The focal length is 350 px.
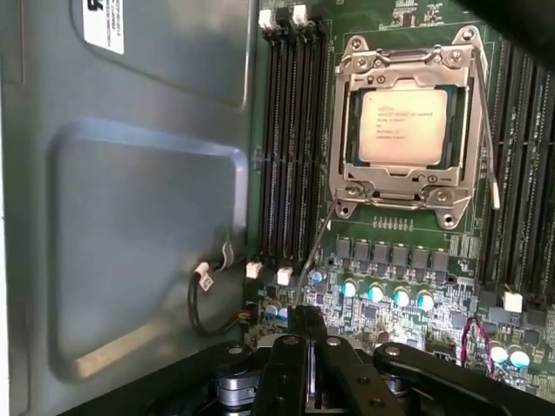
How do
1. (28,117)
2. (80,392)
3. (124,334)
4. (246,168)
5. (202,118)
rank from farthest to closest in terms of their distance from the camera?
(246,168) → (202,118) → (124,334) → (80,392) → (28,117)

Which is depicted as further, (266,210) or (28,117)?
(266,210)

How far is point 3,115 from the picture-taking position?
0.299ft

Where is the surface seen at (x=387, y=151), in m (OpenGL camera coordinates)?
(0.058, 0.030, -0.182)

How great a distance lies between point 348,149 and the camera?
19.5cm

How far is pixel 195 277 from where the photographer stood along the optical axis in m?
0.178

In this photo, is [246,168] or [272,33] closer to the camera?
[272,33]

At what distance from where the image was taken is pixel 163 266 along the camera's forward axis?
0.531ft

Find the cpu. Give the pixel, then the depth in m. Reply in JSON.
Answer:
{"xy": [402, 126], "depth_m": 0.179}

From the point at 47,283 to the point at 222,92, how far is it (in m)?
0.126

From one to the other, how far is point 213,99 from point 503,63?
145 mm

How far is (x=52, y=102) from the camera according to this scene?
0.341 feet

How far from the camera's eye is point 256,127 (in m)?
0.217

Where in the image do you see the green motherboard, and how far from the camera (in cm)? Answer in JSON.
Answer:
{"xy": [392, 269], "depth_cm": 19.3}

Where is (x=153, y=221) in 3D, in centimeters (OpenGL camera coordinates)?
(-5.5, -0.6, -15.3)

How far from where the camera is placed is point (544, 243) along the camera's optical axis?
164 mm

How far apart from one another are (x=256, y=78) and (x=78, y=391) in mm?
182

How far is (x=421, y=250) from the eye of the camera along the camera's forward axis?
0.593 feet

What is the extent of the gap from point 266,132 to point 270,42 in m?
0.053
